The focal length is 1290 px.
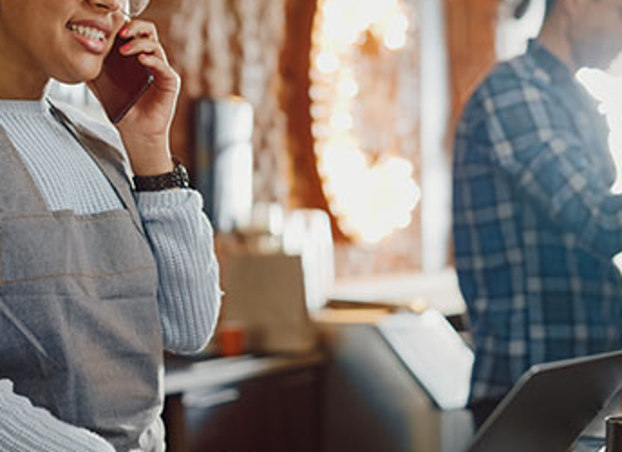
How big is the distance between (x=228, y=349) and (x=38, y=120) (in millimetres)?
2486

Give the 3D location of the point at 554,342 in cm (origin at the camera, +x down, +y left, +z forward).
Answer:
(25, -52, 276)

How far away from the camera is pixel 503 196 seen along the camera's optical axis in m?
2.80

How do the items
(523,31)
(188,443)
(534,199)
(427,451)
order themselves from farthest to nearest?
1. (523,31)
2. (427,451)
3. (188,443)
4. (534,199)

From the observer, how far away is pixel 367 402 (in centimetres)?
438

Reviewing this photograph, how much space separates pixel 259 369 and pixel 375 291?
1965mm

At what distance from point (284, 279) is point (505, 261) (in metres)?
1.66

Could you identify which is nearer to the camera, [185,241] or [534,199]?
[185,241]

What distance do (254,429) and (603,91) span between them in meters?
6.47

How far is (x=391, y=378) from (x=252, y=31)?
4.75 feet

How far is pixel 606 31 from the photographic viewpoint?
2.98m

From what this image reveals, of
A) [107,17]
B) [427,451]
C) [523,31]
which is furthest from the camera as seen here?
[523,31]

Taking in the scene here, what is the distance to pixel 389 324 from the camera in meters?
4.44

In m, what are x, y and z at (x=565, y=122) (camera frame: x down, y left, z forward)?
(-0.23, -0.56, 2.88)

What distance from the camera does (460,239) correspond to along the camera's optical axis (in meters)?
2.87

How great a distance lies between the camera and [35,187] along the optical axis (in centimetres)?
161

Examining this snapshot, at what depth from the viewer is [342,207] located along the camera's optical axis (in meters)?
5.93

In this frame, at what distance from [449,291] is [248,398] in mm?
3268

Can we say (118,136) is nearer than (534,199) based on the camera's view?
Yes

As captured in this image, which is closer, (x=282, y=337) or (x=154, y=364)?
(x=154, y=364)

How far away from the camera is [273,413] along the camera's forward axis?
409 centimetres

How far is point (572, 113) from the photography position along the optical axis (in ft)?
9.69

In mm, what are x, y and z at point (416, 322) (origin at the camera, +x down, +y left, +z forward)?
(348, -380, 4638)
